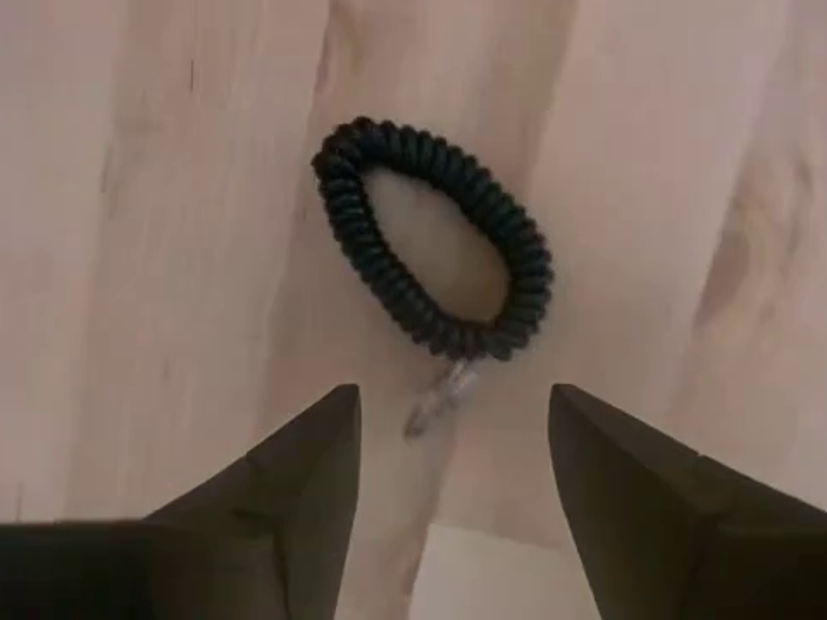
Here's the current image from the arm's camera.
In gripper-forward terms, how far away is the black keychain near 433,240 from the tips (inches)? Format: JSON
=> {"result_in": 1.1}
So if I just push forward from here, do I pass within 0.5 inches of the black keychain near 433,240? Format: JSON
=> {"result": false}
